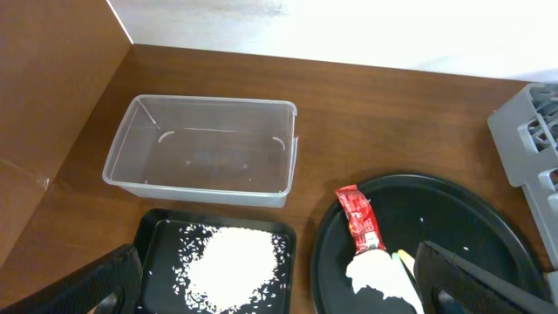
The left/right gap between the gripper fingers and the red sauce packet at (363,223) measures 14 cm right.
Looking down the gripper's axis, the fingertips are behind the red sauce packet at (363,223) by 31 cm.
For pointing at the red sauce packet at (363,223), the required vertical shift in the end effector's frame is down.
